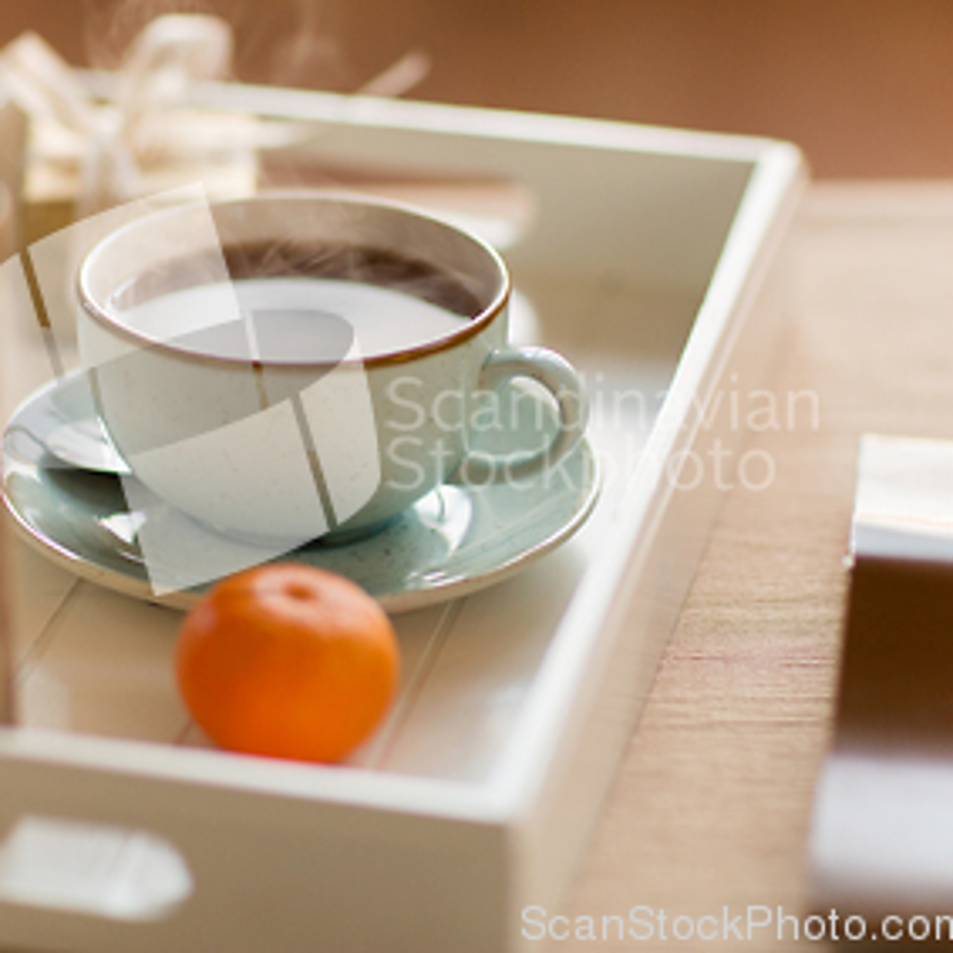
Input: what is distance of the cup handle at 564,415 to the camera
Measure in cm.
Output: Roughly 72.0 centimetres from the viewpoint.
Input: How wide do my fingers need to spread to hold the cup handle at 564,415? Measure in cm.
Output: About 2.9 centimetres across.
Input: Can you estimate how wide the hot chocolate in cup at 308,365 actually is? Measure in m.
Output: The hot chocolate in cup at 308,365: about 0.091 metres.
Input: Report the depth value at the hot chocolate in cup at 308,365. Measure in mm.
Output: 671 millimetres from the camera.
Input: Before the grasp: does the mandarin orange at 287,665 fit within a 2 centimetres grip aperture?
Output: no
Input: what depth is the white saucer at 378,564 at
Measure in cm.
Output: 70.8 centimetres, roughly.
